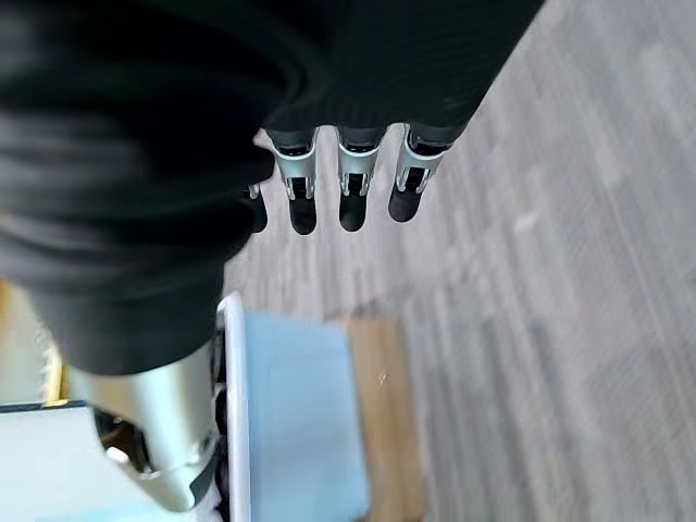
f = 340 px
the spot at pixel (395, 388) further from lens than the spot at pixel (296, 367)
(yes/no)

yes

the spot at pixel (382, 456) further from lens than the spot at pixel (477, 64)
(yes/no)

yes

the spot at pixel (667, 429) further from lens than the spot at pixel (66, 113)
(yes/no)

yes

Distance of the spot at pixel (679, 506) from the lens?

about 44.1 cm

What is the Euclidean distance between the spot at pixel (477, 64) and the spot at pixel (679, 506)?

about 66.9 cm

